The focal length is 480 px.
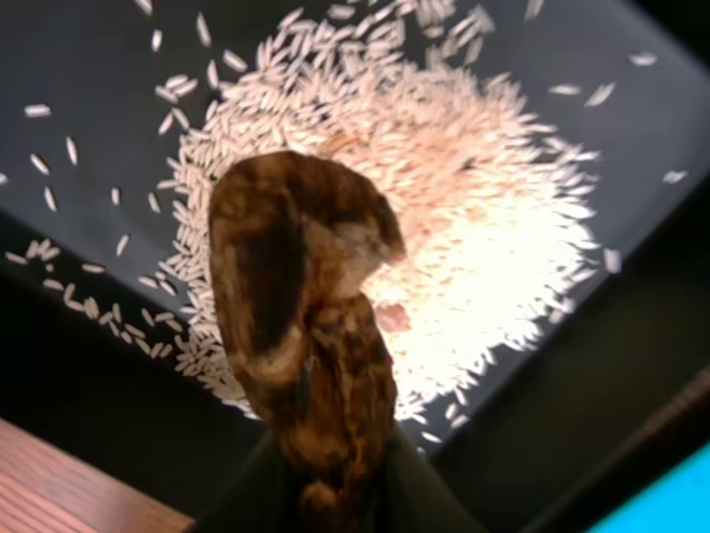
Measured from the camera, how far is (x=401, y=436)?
8.3 cm

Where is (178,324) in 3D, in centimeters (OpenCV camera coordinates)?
(-5.8, 1.9, 15.5)

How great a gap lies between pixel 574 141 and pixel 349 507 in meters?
0.112

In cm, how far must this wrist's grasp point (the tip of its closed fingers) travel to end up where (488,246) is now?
7.6

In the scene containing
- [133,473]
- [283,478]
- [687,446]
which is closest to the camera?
[283,478]

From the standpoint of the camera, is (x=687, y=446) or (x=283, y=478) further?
(x=687, y=446)

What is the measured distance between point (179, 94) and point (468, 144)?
0.080 meters

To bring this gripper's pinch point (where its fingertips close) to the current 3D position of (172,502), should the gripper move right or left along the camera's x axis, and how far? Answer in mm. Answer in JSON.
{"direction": "left", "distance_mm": 47}

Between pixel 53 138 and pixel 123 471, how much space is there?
3.81 inches

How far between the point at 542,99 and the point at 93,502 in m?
0.215

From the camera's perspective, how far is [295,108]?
13.1cm

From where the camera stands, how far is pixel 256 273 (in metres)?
0.070

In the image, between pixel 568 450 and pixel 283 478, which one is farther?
pixel 568 450

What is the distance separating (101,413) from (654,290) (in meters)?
0.164

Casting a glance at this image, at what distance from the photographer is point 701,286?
12.6 centimetres

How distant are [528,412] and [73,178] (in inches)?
6.14

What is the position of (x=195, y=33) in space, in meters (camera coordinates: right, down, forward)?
(-0.042, -0.062, 0.125)

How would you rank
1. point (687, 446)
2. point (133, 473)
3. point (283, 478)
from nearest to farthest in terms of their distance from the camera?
point (283, 478), point (133, 473), point (687, 446)

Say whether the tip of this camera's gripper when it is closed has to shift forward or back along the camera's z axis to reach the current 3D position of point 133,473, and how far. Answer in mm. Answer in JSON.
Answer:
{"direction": "forward", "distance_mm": 37}

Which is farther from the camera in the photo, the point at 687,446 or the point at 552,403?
the point at 687,446

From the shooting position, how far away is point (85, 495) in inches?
7.30

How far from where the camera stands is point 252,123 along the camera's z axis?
132mm

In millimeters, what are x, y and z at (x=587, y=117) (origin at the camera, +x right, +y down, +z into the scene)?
(63, -40, 132)

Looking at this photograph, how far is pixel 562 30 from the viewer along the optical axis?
12.5 cm

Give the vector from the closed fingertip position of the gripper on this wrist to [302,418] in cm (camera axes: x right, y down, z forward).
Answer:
(-0.4, -1.1, -2.4)

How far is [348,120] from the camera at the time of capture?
131mm

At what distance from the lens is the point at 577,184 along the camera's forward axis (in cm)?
13.9
